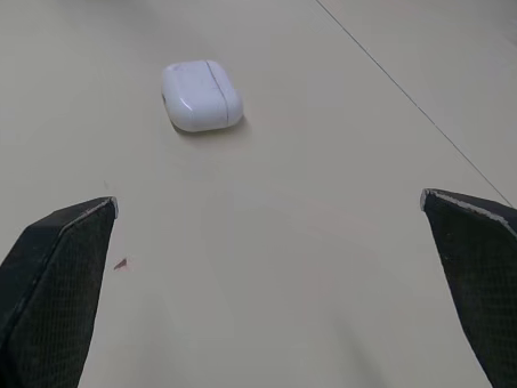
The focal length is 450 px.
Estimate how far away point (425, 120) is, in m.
0.30
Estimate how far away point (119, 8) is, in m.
0.32
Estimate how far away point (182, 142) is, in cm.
24.8
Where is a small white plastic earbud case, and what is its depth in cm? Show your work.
Pixel: (202, 99)
Opposite edges: (164, 100), (236, 90)
Apparent span = √((236 - 164)² + (100 - 90)²) = 73 px
Physical span ≈ 4.0 cm
Distance = focal length × physical span / apparent span = 450 × 4.0 / 73 = 24.7 cm
